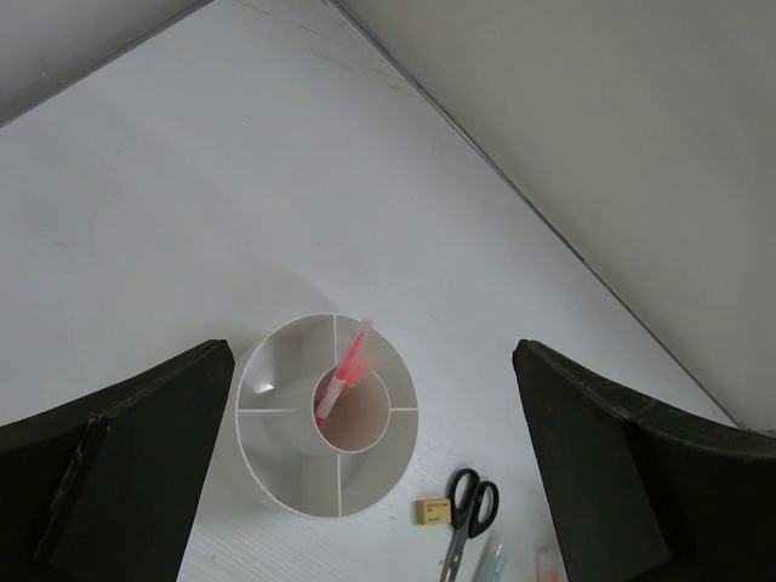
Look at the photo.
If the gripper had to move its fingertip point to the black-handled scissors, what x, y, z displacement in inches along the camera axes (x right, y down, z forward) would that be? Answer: (3.3, 8.6, 13.3)
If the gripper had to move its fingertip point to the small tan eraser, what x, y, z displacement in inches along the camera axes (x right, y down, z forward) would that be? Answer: (1.8, 7.5, 12.3)
